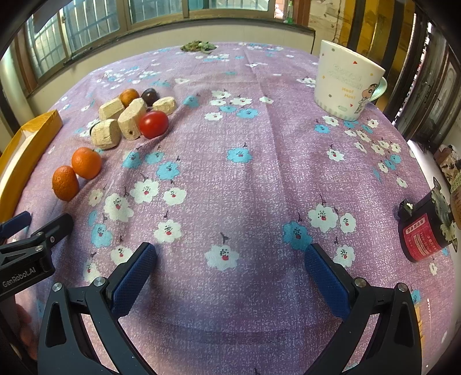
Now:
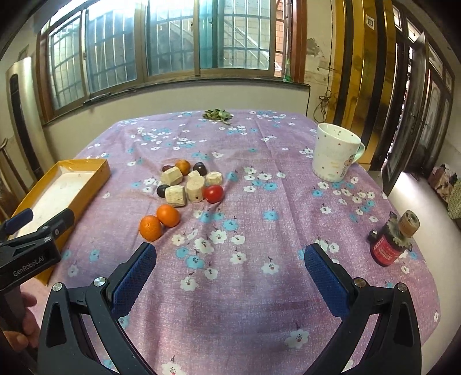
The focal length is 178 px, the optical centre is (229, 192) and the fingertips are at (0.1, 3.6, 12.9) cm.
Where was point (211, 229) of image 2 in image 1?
[137, 179]
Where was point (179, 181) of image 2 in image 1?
[117, 115]
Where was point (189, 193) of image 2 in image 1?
[121, 128]
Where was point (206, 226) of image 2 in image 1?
[127, 174]
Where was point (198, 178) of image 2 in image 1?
[135, 105]
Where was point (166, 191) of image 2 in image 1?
[92, 130]
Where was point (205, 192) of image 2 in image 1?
[140, 123]
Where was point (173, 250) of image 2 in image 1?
[86, 213]
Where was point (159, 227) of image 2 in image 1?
[74, 181]
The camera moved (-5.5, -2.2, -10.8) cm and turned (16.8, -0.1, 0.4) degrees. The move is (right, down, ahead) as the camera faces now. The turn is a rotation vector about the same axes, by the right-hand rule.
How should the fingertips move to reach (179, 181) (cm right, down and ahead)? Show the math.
Same point in image 1: (117, 115)
Lens distortion: too large to triangulate
Depth ≈ 31.9 cm
Right of the camera ≈ -9.3 cm
Down from the camera ≈ -2.1 cm
Offset = (right, down, depth) - fingertips = (-9.3, -2.1, 31.9) - (0.1, 3.6, 12.9) = (-9.4, -5.7, 19.0) cm
Is that point where the fingertips would close? no
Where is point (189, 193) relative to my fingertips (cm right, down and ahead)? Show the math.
Same point in image 1: (121, 128)
Lens distortion: too large to triangulate
Depth ≈ 28.3 cm
Right of the camera ≈ -6.5 cm
Down from the camera ≈ 0.3 cm
Offset = (right, down, depth) - fingertips = (-6.5, 0.3, 28.3) - (0.1, 3.6, 12.9) = (-6.6, -3.3, 15.4) cm
Is that point where the fingertips would close? no
